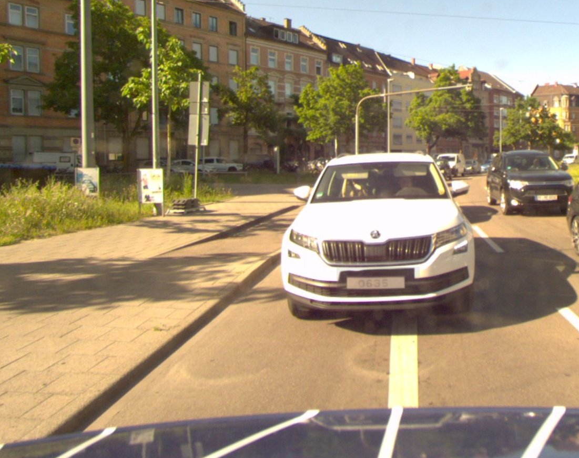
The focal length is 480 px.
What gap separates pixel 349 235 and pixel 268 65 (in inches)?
2290

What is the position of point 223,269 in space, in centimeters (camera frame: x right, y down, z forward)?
(-88, 58, 790)

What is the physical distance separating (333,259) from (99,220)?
979cm

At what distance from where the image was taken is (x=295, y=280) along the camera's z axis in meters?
4.29

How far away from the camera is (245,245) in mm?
10344

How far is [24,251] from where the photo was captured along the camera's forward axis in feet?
31.6

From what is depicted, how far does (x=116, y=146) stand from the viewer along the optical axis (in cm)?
4973

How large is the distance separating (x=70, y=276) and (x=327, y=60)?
62.3 m

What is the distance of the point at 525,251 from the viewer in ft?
25.5

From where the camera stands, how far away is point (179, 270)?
797cm

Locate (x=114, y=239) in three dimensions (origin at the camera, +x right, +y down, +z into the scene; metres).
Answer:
(-3.28, 0.14, 10.78)

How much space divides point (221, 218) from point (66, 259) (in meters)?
5.64

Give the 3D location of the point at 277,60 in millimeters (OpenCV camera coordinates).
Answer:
(-956, -21101, 59660)

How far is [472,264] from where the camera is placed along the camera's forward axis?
167 inches

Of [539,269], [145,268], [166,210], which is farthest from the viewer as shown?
[166,210]

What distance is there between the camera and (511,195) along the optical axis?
1073cm

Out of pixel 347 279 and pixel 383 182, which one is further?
pixel 383 182

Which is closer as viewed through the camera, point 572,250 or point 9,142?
point 572,250

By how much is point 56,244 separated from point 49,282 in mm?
3096

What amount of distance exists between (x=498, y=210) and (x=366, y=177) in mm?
9397

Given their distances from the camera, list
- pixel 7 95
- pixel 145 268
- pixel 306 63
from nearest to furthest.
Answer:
pixel 145 268 < pixel 7 95 < pixel 306 63

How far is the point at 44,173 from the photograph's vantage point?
913 inches

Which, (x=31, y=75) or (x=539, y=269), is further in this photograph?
(x=31, y=75)
